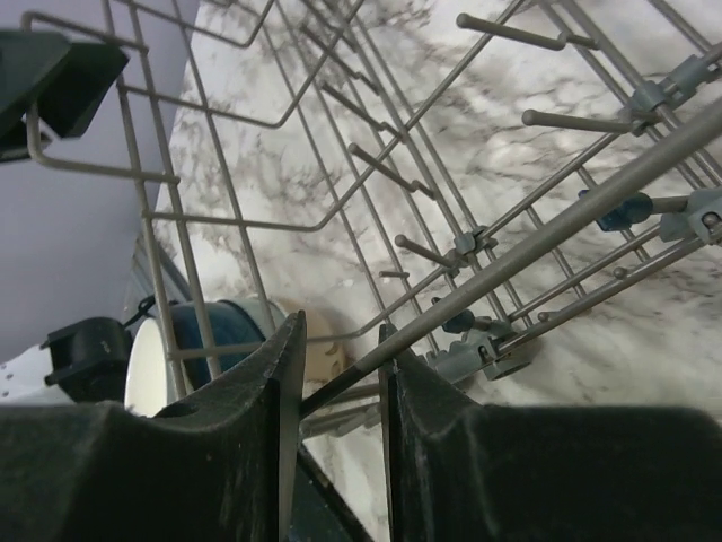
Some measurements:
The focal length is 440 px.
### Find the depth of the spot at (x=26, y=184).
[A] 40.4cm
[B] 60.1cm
B

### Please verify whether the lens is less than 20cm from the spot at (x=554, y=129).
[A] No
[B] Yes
A

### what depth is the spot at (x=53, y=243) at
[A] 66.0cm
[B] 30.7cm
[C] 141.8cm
A

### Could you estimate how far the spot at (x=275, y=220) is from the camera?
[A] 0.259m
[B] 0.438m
B

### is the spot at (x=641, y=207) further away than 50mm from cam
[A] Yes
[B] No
A

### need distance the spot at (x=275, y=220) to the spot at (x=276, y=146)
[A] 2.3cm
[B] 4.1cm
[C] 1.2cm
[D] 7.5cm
D

